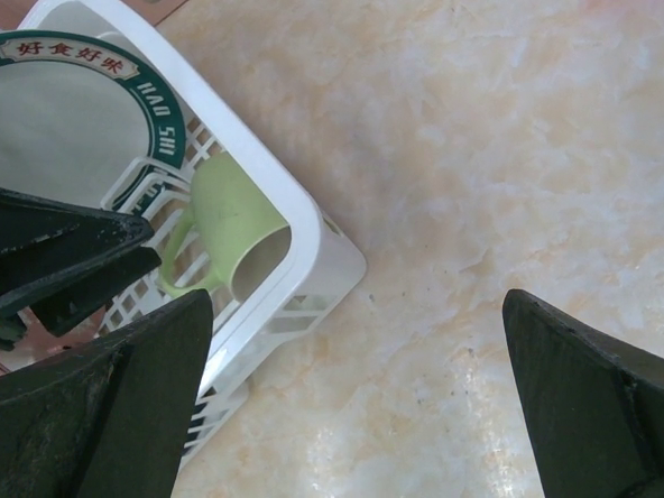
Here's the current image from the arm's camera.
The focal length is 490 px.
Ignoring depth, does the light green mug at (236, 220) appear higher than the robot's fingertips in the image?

Yes.

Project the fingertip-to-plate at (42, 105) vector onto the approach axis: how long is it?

8.5 inches.

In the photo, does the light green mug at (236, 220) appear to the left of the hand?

Yes.

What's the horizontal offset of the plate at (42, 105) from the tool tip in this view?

9.3 inches to the left.

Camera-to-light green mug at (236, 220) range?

12.4 inches.

